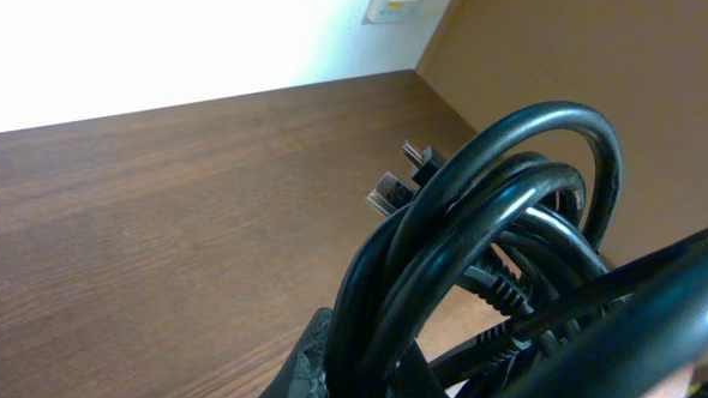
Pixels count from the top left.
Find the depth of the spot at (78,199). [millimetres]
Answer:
about 464 mm
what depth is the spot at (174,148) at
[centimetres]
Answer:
about 55.7 cm
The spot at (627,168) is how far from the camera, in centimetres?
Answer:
about 68.2 cm
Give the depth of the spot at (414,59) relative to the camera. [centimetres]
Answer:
about 91.9 cm
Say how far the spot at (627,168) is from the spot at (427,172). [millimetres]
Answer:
about 748 mm
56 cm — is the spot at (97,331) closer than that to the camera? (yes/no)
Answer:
yes
